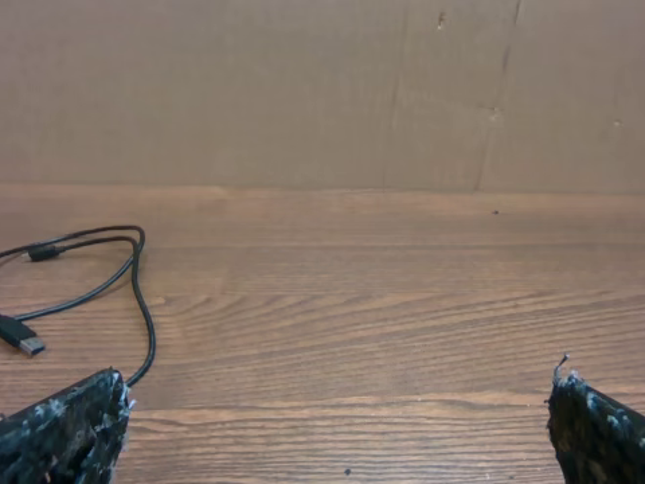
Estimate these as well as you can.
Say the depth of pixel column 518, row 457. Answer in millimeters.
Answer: 269
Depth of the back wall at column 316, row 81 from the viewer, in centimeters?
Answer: 56.2
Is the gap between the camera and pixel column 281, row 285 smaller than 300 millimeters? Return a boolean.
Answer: false
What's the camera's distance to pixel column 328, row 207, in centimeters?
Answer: 57.0
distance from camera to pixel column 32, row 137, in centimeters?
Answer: 57.1
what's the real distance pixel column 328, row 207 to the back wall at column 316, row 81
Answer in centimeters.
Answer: 16.3
